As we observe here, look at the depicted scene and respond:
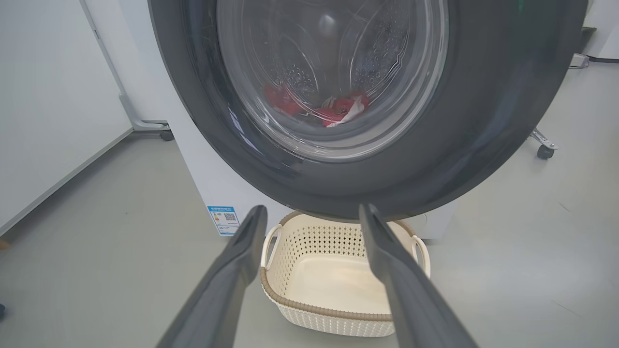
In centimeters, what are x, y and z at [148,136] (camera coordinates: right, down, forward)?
(-78.5, -23.9, 114.5)

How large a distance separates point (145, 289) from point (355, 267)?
491 millimetres

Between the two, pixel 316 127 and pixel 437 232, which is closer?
pixel 316 127

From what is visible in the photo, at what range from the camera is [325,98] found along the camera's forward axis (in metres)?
0.459

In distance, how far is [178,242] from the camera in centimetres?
64.3

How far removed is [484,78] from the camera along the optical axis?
29.5cm

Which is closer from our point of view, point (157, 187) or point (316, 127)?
point (316, 127)

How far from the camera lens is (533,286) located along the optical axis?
50.4cm

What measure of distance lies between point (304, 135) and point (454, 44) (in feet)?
0.844

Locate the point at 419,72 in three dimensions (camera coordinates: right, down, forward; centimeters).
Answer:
(16.8, -17.2, 35.8)

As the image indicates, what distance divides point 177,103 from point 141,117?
2.846 feet

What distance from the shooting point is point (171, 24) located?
31.0 centimetres

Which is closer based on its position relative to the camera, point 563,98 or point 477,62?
point 477,62

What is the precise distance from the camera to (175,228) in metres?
0.686

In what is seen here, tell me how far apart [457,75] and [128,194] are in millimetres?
978

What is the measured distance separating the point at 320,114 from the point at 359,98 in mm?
80

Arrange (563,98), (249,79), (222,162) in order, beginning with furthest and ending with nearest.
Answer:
(563,98), (222,162), (249,79)

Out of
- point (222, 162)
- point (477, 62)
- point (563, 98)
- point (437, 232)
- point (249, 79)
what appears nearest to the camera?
point (477, 62)

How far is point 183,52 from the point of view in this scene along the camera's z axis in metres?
0.335

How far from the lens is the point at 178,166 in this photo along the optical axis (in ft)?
3.063

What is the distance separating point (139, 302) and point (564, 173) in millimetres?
1358

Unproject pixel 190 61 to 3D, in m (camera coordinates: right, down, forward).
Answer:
(-0.174, -0.182, 0.344)

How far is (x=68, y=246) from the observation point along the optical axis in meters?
0.636
